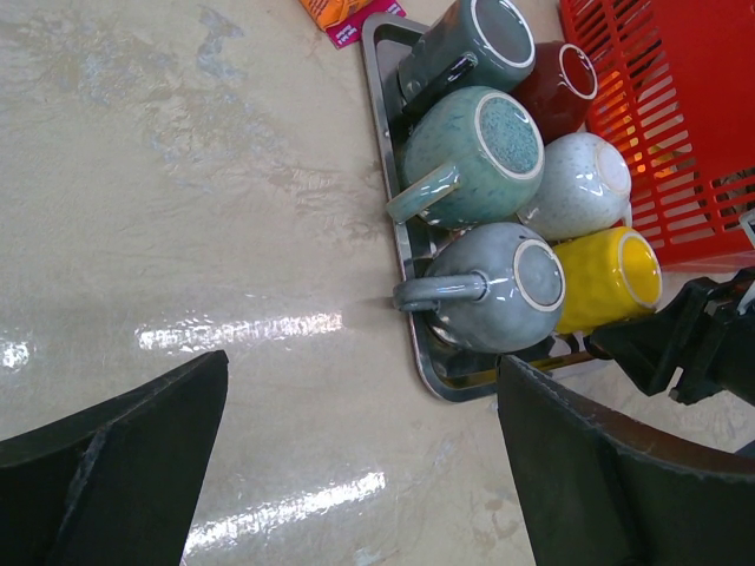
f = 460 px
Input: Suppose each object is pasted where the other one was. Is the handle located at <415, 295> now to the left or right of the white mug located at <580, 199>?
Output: right
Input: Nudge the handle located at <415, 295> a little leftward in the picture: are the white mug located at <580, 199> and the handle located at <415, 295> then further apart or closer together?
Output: further apart
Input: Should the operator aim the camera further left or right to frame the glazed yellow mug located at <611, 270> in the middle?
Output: right
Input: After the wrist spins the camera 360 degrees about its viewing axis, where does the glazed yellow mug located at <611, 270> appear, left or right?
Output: right
